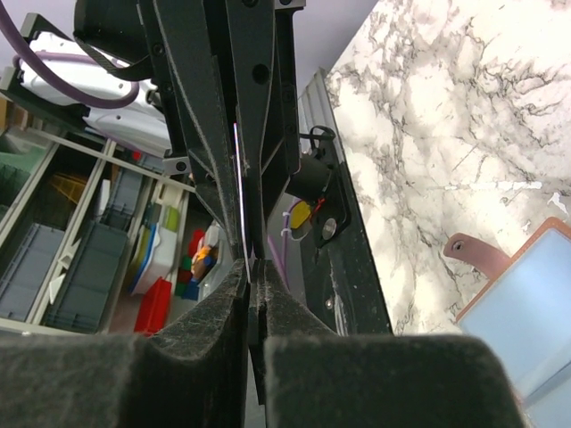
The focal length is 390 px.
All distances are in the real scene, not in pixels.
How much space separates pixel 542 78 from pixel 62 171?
2.800 m

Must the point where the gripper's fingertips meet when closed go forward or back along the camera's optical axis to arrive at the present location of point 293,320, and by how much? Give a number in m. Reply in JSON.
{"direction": "back", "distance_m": 0.064}

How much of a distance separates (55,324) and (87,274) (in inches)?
11.46

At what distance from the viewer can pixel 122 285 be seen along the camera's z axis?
2274mm

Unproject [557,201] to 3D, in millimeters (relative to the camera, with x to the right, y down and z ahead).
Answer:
(189, -9, 273)

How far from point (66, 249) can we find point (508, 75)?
225.3 cm

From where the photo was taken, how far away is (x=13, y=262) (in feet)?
6.404

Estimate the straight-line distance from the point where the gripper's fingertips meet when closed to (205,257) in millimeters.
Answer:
815

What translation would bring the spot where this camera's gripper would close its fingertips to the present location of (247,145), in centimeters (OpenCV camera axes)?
(-0.4, -4.8, 1.2)

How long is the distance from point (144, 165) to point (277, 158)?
267.8cm

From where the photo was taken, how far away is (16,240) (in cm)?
202.7

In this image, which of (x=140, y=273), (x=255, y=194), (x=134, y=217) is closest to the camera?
(x=255, y=194)

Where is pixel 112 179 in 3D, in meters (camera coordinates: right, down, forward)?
(-1.181, -0.235, 2.598)

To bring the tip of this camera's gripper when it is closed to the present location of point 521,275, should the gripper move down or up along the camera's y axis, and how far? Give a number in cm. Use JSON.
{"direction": "down", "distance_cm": 2.1}

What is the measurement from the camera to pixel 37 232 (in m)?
2.105

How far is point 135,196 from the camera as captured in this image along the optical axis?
2.551m

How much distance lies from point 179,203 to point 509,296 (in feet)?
8.461

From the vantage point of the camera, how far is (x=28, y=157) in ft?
7.891

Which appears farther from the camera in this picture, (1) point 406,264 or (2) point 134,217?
(2) point 134,217

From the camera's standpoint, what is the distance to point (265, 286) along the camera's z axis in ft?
0.356

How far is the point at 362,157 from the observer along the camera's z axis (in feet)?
1.693

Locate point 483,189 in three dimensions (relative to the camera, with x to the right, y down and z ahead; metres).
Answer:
(0.166, -0.021, 0.330)

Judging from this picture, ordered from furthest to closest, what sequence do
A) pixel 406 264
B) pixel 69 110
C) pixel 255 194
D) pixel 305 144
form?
pixel 305 144, pixel 69 110, pixel 406 264, pixel 255 194

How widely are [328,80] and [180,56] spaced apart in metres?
0.572

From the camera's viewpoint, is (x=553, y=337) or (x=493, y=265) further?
(x=493, y=265)

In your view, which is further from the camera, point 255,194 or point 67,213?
point 67,213

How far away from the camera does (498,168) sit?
12.74 inches
